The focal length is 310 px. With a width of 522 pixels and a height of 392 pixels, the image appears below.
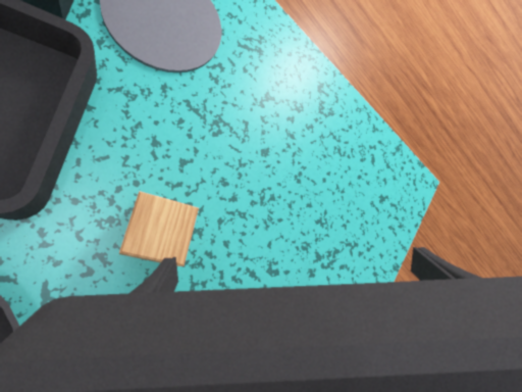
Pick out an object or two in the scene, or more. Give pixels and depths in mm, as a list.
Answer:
- coaster (164, 32): 257 mm
- cube (159, 229): 193 mm

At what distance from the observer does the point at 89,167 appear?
0.717 feet

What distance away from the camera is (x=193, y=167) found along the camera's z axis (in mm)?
249

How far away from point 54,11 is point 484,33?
57.3 centimetres

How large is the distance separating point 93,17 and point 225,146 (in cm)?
14.0

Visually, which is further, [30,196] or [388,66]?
[388,66]

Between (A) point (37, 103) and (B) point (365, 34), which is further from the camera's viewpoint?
(B) point (365, 34)

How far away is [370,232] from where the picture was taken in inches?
12.29

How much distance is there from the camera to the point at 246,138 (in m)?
0.27

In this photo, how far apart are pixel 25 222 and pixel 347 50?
34.2 centimetres

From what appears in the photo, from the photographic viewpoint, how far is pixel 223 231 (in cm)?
25.0

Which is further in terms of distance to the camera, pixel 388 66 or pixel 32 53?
pixel 388 66

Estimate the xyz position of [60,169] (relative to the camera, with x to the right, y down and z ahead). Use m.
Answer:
(-0.135, -0.018, 0.209)

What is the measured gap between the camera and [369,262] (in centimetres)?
30.4

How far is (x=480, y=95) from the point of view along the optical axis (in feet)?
1.46

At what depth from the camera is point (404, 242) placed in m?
0.33

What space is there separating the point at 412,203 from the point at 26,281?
0.35 metres

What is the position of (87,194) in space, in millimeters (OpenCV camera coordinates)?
(-120, -1, 215)
